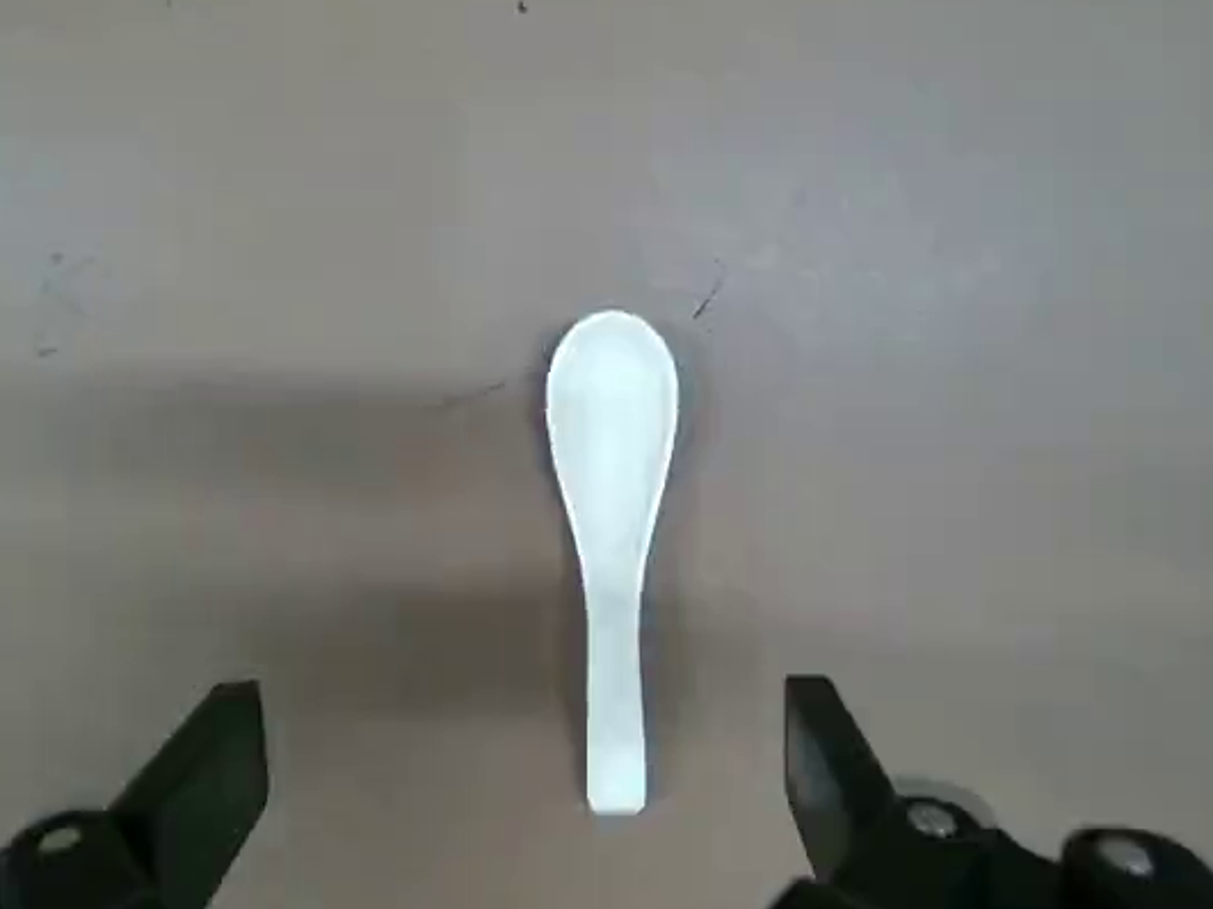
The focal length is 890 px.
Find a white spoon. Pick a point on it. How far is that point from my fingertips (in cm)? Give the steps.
Where the fingertips would meet: at (532, 686), depth ≈ 15.6 cm
White spoon: at (611, 377), depth ≈ 23.4 cm
Forward = object depth - fingertip depth = 23.4 - 15.6 = 7.8 cm
Right of the fingertips ≈ 1.6 cm
Down from the fingertips ≈ -5.4 cm
Distance = sqrt(forward^2 + right^2 + down^2) = sqrt(7.8^2 + 1.6^2 + (-5.4)^2) = 9.6 cm
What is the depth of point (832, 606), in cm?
25.6
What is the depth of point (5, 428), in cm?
25.7
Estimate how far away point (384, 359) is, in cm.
25.4
